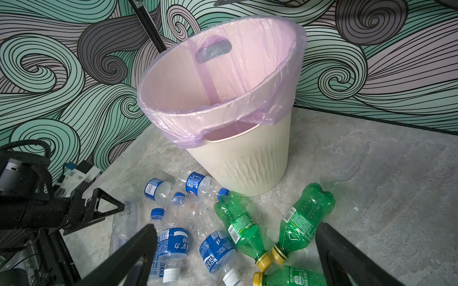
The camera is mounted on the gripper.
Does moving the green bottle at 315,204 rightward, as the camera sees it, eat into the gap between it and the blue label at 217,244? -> no
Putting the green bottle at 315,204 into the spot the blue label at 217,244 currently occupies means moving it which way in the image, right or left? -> left
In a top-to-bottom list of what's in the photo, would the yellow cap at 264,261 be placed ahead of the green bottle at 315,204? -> no
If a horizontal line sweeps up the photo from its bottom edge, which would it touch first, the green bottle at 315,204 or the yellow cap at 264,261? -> the yellow cap
